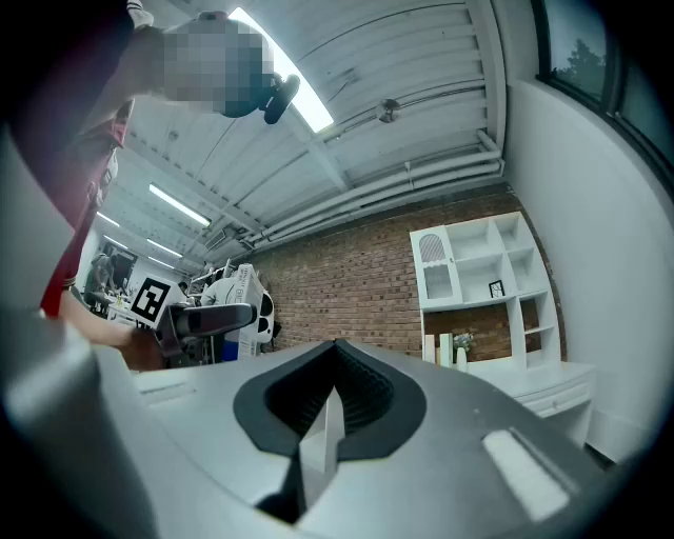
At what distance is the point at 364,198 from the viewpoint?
175.4 centimetres

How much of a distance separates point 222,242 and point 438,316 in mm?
3811

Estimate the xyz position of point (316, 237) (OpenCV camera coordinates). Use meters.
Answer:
(-0.336, -0.385, 2.371)

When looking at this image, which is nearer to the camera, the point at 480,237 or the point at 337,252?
the point at 480,237

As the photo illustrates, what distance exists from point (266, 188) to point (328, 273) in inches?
59.21

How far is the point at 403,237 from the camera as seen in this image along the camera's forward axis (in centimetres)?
165.6

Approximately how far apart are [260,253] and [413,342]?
3038 mm

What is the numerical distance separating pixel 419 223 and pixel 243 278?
5.896ft

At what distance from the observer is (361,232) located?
6.483 ft

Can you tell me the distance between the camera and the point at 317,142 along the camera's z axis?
139.6cm

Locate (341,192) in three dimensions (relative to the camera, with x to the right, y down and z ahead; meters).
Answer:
(0.041, -0.976, 2.091)

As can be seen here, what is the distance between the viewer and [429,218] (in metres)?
1.580

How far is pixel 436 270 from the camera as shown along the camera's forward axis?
1080 mm

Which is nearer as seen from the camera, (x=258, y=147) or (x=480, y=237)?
(x=480, y=237)

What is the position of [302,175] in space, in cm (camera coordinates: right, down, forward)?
(-46.3, -112.9, 187.9)

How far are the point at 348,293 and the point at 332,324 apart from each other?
390mm

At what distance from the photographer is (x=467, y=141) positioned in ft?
4.038

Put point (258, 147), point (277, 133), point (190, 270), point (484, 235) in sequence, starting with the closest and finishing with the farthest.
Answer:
1. point (484, 235)
2. point (277, 133)
3. point (258, 147)
4. point (190, 270)

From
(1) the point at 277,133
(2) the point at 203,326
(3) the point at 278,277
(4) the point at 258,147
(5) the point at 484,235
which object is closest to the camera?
(2) the point at 203,326

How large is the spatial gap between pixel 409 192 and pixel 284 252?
207.7cm

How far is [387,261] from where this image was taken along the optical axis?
5.414ft

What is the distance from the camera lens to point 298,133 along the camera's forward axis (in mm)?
1243

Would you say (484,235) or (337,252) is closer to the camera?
(484,235)
